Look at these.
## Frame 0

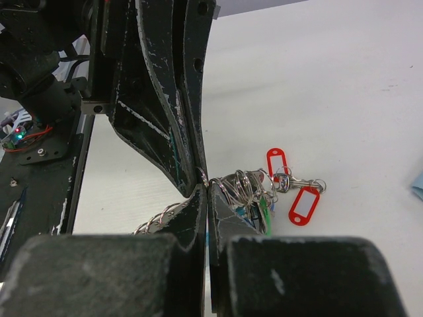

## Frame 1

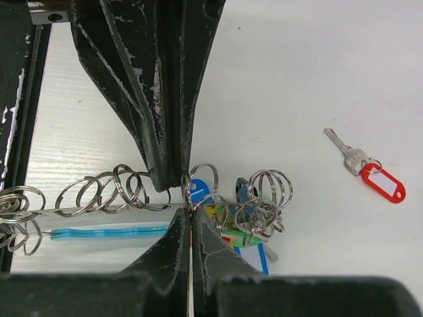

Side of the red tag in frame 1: right.
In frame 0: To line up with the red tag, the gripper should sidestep right.
